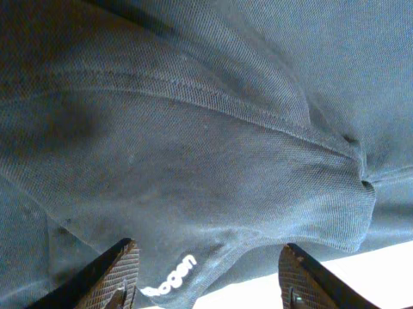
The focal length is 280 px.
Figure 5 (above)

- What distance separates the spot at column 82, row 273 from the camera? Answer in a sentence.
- The estimated depth of the spot at column 82, row 273 from the camera is 0.068 metres.
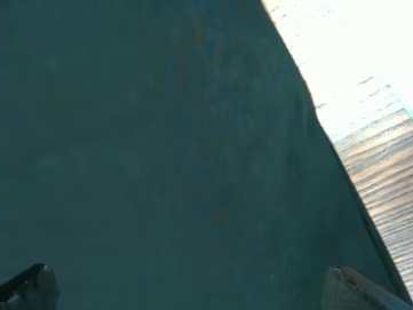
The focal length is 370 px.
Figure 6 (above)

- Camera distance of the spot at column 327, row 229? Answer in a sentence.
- The camera sees the spot at column 327, row 229 at a depth of 0.248 metres.
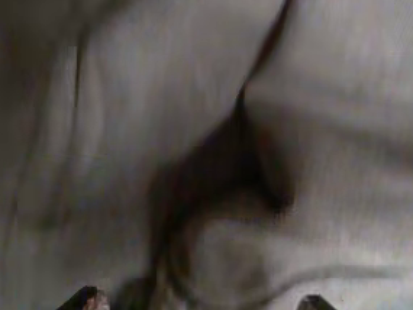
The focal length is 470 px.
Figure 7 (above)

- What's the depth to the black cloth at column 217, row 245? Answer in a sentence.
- The distance from the camera to the black cloth at column 217, row 245 is 0.132 metres.
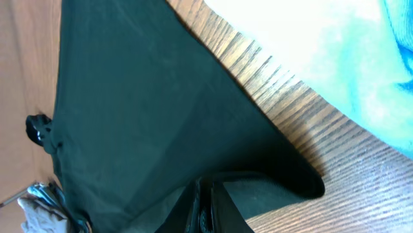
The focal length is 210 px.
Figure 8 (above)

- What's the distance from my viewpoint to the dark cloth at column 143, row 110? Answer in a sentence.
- In this image, the depth of the dark cloth at column 143, row 110 is roughly 0.241 metres.
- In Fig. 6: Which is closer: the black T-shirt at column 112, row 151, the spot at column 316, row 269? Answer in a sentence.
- Weighing the black T-shirt at column 112, row 151 against the spot at column 316, row 269 for camera distance, the nearer is the spot at column 316, row 269.
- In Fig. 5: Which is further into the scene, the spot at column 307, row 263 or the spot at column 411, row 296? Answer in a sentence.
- From the camera's viewpoint, the farther of the spot at column 307, row 263 and the spot at column 411, row 296 is the spot at column 411, row 296.
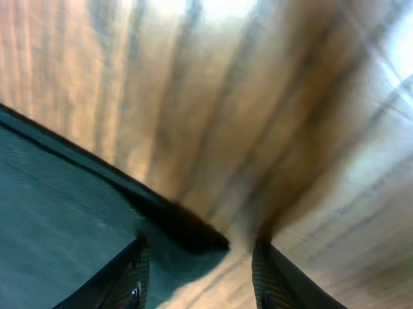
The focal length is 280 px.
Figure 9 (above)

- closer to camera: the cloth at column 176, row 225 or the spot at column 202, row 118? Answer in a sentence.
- Measured from the camera, the closer of the cloth at column 176, row 225 and the spot at column 202, row 118 is the spot at column 202, row 118.
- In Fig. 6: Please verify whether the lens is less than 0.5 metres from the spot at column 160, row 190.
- yes
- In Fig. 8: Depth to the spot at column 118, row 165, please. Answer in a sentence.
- From where the picture was taken, the spot at column 118, row 165 is about 0.336 metres away.
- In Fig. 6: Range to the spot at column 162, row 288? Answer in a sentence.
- Looking through the camera, the spot at column 162, row 288 is about 0.313 metres away.
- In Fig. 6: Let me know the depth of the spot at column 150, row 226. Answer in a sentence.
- Relative to the camera, the spot at column 150, row 226 sits at a depth of 0.309 metres.
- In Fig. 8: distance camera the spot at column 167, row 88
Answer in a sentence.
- The spot at column 167, row 88 lies at roughly 0.204 metres from the camera.
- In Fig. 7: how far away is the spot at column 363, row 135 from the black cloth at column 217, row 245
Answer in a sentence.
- The distance separating the black cloth at column 217, row 245 and the spot at column 363, row 135 is roughly 0.051 metres.
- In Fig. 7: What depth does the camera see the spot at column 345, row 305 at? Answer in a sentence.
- Looking through the camera, the spot at column 345, row 305 is about 0.153 metres away.
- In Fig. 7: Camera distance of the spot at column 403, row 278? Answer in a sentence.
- The estimated depth of the spot at column 403, row 278 from the camera is 0.153 metres.
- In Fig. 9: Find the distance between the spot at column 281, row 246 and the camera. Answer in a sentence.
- The spot at column 281, row 246 sits 0.094 metres from the camera.
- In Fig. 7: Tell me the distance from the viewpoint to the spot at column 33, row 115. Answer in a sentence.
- Measured from the camera, the spot at column 33, row 115 is 0.116 metres away.
